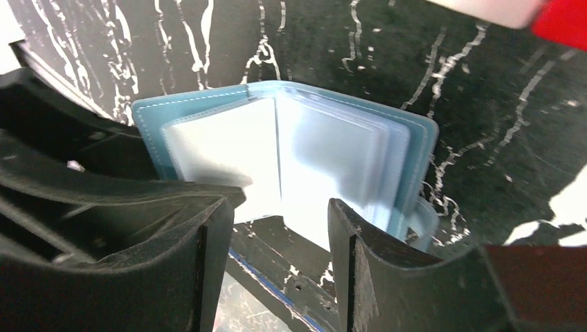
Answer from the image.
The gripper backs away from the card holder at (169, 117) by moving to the right.
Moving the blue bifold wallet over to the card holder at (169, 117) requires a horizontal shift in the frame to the left.
